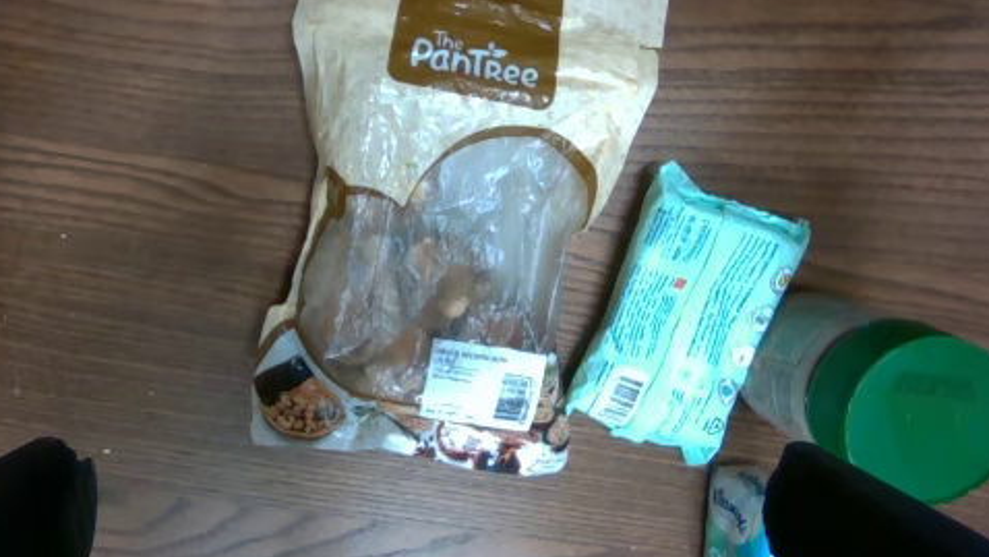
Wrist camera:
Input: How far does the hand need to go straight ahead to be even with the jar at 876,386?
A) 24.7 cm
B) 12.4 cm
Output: B
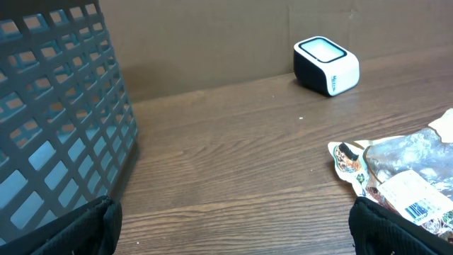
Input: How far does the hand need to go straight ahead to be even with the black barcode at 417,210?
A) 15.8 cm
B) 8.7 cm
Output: B
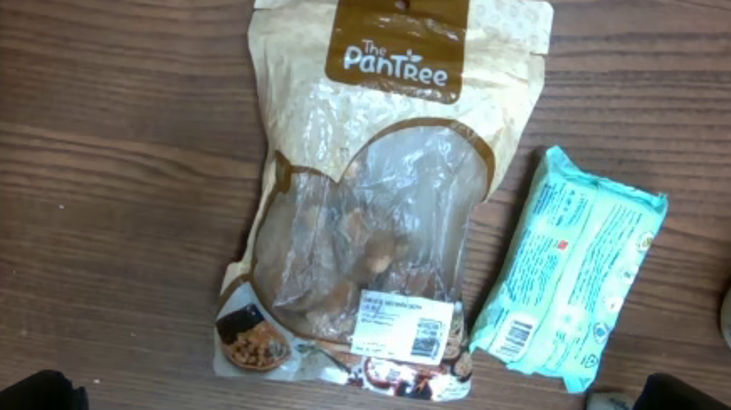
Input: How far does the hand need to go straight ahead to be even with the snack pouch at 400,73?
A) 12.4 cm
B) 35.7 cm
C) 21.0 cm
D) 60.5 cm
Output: C
